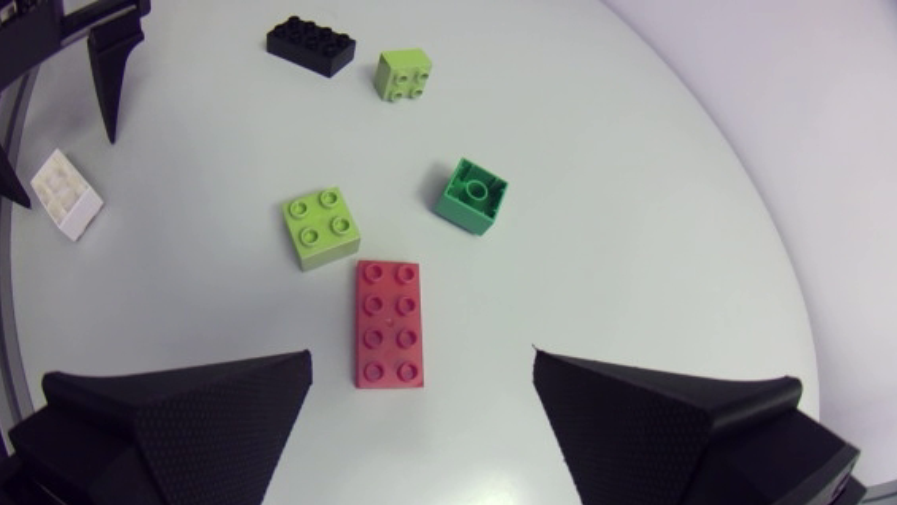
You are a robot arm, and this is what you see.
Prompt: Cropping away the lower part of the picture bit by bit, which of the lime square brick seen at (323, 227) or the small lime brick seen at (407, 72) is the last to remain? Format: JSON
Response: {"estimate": "the small lime brick"}

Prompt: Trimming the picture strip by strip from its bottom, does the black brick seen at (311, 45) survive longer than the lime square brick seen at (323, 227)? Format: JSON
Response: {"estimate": "yes"}

